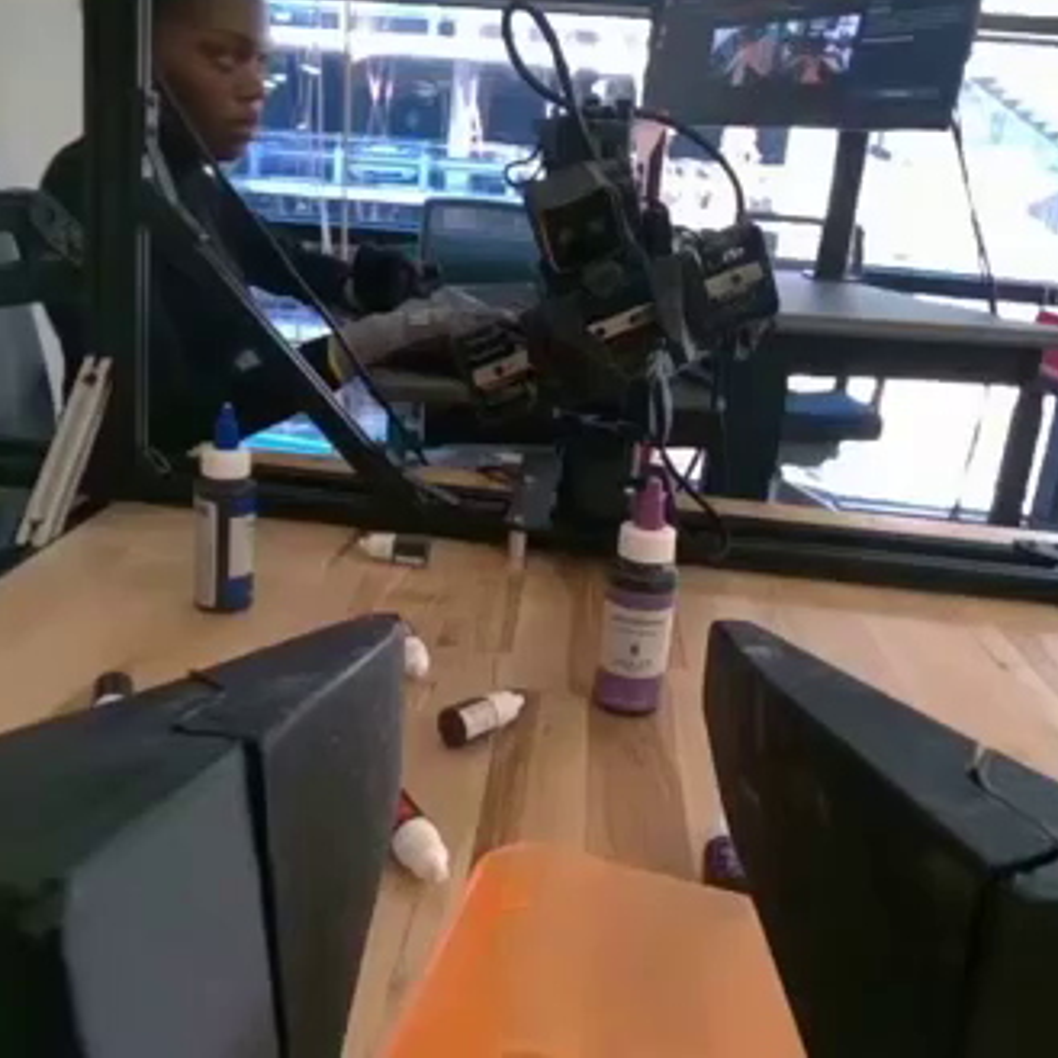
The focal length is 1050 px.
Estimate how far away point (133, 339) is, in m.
0.75
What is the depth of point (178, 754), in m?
0.06
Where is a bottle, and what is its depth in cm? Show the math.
Position in the image: (647, 548)
Opposite edges: (627, 713), (654, 477)
Span in the image = √((654 - 627)² + (713 - 477)²) = 238 px
Physical span ≈ 12.1 cm
Depth = focal length × physical span / span in the image = 1050 × 12.1 / 238 = 53.4 cm
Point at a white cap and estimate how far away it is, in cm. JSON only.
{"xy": [419, 844], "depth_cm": 39.5}
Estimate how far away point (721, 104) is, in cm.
126.7
